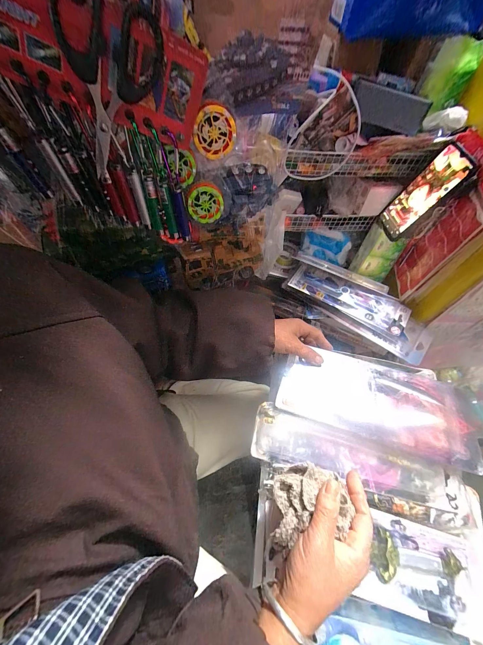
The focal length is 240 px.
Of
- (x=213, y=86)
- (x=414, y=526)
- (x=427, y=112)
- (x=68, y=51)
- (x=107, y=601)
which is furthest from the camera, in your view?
(x=427, y=112)

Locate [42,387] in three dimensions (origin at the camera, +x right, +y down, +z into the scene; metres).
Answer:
(-0.136, 0.044, 0.167)

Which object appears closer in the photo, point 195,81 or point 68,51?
point 68,51

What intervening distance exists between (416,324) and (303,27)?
0.523m

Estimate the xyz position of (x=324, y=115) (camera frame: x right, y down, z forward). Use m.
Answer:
(0.129, -0.321, 0.380)

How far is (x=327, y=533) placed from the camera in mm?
230

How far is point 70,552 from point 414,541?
378 millimetres

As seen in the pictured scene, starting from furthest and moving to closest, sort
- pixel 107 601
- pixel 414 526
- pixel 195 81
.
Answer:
pixel 414 526
pixel 195 81
pixel 107 601

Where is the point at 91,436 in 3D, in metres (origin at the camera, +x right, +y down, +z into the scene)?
(-0.113, 0.085, 0.183)

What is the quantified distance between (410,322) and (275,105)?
0.484 meters

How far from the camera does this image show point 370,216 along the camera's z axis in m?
0.539

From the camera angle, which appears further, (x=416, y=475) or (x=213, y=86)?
(x=416, y=475)

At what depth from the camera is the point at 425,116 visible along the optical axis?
41.4 cm

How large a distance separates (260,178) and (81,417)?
32.9cm

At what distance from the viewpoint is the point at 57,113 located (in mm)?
194

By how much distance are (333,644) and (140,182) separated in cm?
52.3

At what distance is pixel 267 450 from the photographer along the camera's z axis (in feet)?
1.196

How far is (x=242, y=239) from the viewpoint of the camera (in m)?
0.421

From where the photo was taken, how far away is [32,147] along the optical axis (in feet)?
0.696

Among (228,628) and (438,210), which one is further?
(438,210)

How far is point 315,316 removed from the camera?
575mm

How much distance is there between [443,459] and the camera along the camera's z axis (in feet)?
1.073

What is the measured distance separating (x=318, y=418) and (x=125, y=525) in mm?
274
